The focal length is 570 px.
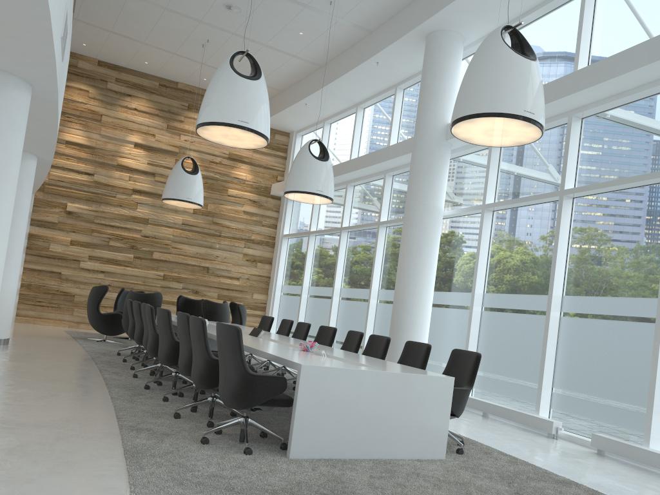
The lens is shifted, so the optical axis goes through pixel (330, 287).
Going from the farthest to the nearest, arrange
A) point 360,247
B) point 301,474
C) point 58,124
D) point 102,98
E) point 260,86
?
point 102,98
point 360,247
point 58,124
point 260,86
point 301,474

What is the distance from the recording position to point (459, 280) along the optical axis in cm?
961

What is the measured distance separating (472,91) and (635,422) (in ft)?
13.3

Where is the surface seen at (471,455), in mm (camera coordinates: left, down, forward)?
(-1328, 1580, 5367)

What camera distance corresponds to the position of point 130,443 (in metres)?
4.22

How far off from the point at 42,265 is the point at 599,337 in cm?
1233

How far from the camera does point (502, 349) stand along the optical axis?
27.8 feet

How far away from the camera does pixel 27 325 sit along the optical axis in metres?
13.3

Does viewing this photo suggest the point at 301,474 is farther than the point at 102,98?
No

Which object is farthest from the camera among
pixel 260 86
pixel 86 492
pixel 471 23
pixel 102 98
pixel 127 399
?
pixel 102 98

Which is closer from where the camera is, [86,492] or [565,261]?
[86,492]

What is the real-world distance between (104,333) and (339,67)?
7.38m

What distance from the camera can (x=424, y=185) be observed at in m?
9.50

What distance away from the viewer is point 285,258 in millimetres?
16008

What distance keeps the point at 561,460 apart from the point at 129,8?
442 inches

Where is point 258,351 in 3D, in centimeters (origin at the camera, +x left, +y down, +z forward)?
(66, 60, 532)

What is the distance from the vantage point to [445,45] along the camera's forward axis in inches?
378

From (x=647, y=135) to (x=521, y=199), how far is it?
191cm

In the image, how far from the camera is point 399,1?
9.94 metres

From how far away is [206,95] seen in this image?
6.59m

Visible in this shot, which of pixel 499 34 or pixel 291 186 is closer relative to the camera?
pixel 499 34

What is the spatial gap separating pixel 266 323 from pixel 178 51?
6.96m

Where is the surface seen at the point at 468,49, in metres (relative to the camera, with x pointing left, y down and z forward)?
(-2.42, -4.17, 10.02)
